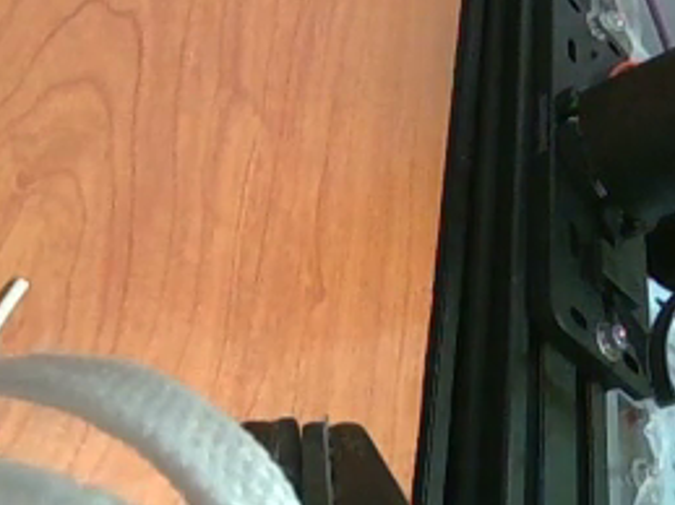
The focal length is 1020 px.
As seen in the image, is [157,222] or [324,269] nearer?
[157,222]

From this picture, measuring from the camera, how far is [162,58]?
280mm

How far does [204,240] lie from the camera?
27.0 cm

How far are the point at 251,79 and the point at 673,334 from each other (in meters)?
0.244

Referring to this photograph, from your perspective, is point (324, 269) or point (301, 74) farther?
point (301, 74)

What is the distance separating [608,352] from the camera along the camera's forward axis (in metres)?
0.390

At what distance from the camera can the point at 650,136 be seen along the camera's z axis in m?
0.399

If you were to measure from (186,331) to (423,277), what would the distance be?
0.108 metres

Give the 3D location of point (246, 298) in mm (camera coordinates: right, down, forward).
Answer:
(-24, 12, 274)

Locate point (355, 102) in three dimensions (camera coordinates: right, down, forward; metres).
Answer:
(0.006, -0.051, 0.344)

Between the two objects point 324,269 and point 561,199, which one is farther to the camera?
point 561,199

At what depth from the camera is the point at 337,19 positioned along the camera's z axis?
35.2 centimetres

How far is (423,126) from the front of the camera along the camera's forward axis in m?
0.371

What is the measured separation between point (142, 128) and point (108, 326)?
5.7 centimetres

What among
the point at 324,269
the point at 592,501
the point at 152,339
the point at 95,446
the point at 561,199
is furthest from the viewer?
the point at 561,199

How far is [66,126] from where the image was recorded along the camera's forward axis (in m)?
0.246

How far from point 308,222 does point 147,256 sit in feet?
0.213

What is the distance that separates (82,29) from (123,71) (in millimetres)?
15

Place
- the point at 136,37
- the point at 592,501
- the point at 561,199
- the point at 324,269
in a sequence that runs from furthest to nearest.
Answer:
the point at 561,199 > the point at 592,501 > the point at 324,269 > the point at 136,37

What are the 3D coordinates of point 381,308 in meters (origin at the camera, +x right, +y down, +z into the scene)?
(0.013, 0.016, 0.317)

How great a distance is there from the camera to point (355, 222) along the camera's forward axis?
321 mm

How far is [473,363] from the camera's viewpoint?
346 mm

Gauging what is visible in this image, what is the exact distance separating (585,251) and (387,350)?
0.406 feet
